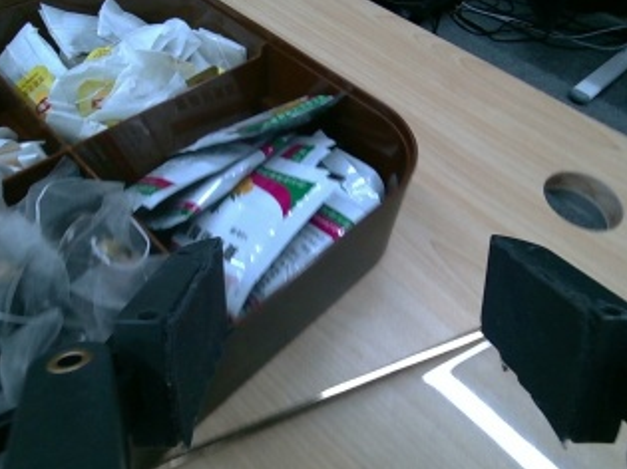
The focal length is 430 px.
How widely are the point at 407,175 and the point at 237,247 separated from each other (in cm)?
8.1

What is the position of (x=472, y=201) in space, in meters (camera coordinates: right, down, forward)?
(0.099, -0.020, 0.268)

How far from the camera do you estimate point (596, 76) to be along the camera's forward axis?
144.3 centimetres

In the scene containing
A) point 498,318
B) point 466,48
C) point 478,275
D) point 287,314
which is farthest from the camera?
point 466,48

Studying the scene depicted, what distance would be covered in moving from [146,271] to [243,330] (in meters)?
0.046

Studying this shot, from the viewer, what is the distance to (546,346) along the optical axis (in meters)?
0.077

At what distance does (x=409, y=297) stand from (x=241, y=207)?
9.9 centimetres

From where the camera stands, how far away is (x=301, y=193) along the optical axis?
0.195 m

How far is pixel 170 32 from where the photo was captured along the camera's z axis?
0.260m

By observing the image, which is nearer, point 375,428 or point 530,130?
point 375,428

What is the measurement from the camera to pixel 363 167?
23.3cm

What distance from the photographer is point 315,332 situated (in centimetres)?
21.3

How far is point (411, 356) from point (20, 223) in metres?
0.178

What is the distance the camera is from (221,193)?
0.663 feet

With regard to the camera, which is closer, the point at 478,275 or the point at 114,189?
the point at 114,189

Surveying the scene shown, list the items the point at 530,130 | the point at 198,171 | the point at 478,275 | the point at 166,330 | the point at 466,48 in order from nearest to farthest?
the point at 166,330, the point at 198,171, the point at 478,275, the point at 530,130, the point at 466,48

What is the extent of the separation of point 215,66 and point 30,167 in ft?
0.415

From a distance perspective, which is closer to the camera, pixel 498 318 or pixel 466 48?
pixel 498 318

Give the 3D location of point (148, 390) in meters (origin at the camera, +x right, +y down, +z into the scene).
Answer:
(-0.025, 0.024, 0.066)

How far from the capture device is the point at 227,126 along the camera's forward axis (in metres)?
0.267

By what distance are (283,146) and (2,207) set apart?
13.1 cm

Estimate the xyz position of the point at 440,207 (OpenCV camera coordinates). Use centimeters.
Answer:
(7.8, -1.6, 26.4)

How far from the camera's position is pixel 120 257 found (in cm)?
16.8
